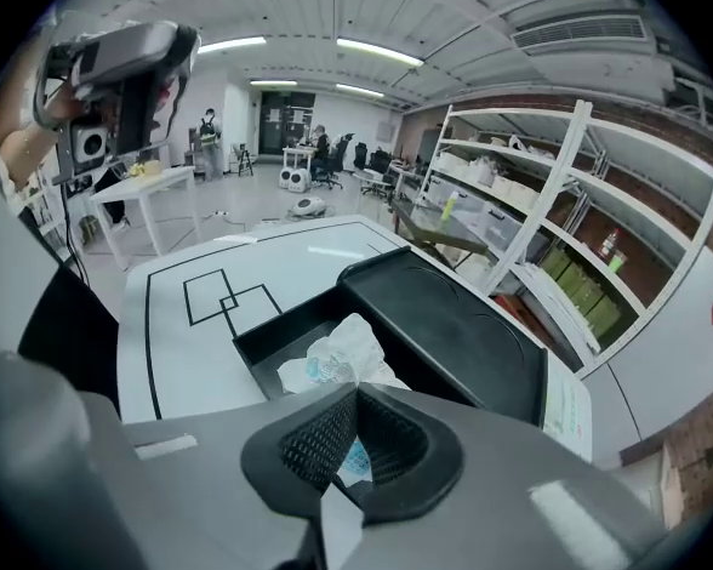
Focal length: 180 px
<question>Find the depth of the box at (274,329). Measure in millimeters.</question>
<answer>162 millimeters</answer>
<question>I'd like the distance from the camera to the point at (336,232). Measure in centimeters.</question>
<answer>44.3 centimeters</answer>
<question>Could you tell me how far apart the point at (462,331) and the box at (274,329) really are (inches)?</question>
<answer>7.4 inches</answer>
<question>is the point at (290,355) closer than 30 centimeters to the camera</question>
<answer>yes</answer>
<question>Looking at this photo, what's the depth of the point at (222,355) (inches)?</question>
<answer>6.7 inches</answer>
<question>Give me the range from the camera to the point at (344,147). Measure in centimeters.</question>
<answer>356.2 centimeters</answer>
